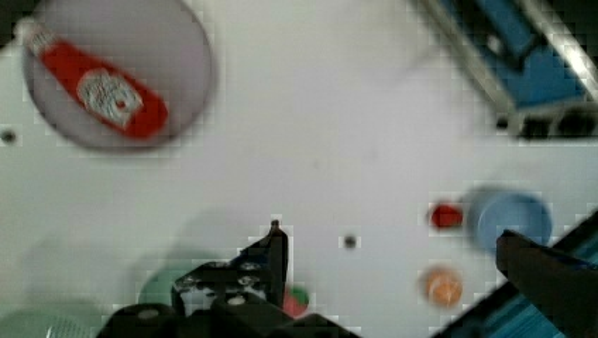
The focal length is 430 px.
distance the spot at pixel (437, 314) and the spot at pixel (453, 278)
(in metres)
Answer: 0.053
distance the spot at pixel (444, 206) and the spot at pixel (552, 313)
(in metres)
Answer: 0.441
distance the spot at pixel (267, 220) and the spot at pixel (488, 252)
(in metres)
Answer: 0.288
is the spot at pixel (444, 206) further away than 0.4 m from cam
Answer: yes
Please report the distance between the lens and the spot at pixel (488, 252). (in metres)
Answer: 0.562
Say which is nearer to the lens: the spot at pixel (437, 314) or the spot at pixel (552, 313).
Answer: spot at pixel (552, 313)
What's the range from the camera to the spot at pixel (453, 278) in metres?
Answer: 0.563
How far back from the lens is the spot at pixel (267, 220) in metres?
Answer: 0.556
